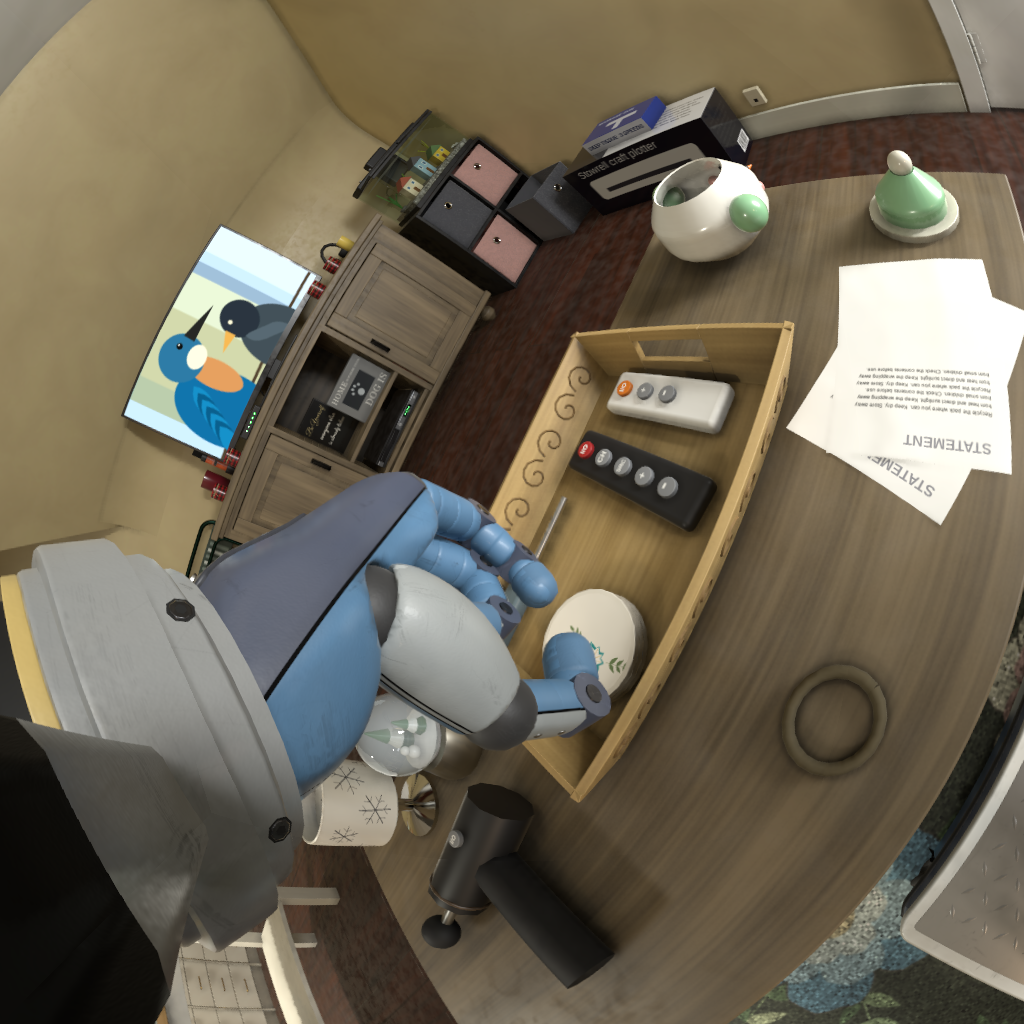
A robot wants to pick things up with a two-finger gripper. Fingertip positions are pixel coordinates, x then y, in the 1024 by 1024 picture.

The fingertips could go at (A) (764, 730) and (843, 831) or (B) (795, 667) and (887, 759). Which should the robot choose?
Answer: B

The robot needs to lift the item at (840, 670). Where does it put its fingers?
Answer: [[815, 653], [849, 790]]

